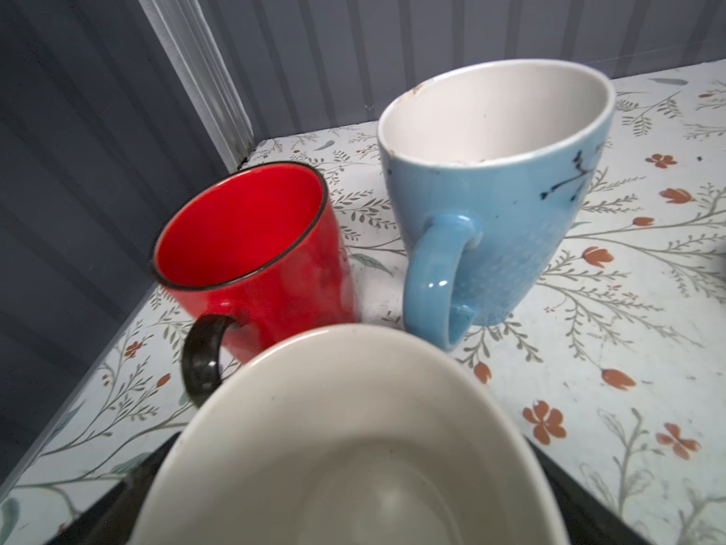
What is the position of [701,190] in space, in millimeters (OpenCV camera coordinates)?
(214, -49, 209)

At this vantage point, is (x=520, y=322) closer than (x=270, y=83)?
Yes

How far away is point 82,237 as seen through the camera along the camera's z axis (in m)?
0.28

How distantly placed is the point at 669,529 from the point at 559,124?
144mm

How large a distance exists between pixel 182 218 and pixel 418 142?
0.418 ft

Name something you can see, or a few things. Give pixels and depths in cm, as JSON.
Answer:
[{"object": "blue mug", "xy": [500, 212], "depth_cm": 10.7}]

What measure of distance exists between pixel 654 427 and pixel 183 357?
0.19m

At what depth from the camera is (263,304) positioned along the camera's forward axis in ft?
0.41

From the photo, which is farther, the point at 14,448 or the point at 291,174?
the point at 14,448

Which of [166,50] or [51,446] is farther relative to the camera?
[166,50]

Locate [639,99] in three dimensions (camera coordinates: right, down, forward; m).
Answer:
(0.247, -0.145, 0.291)

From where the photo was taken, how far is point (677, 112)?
0.27 metres

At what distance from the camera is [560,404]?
14.5 cm

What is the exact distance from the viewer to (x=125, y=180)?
1.044 ft

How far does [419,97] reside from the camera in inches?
5.72

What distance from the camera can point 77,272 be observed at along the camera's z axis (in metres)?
0.27

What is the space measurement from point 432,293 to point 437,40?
376mm

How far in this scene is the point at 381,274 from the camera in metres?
0.22
